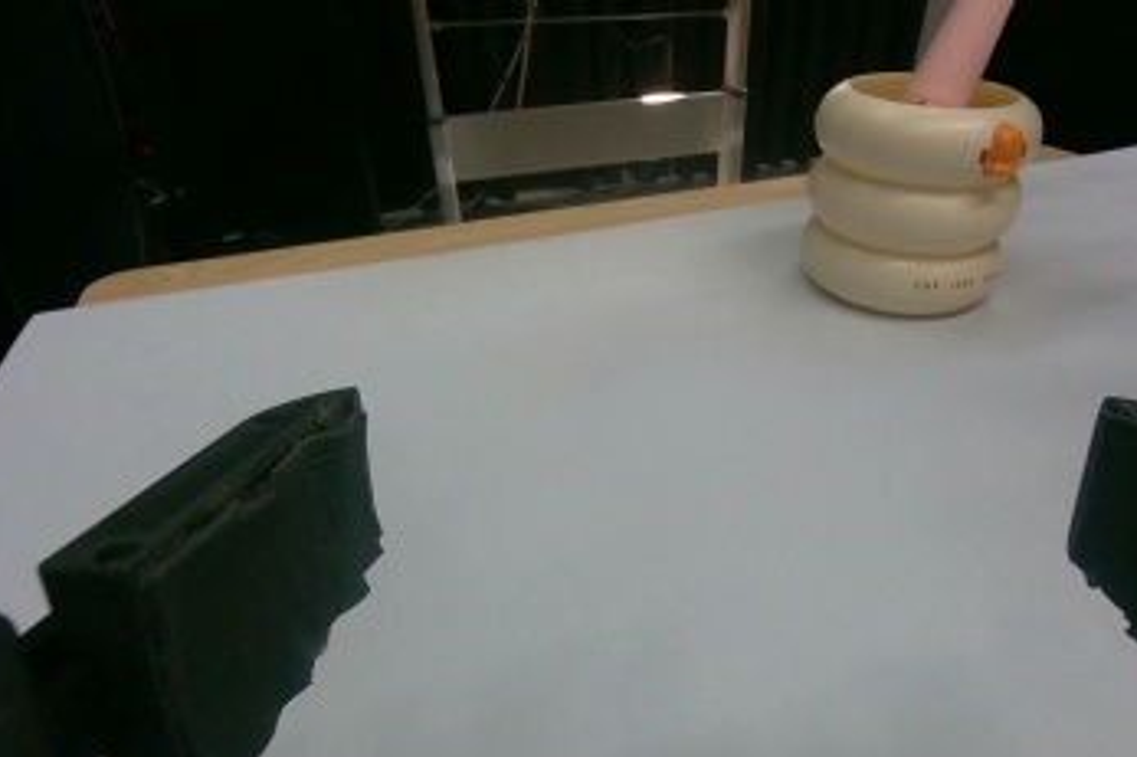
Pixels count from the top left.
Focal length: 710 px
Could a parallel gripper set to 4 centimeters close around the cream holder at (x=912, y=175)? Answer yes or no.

no

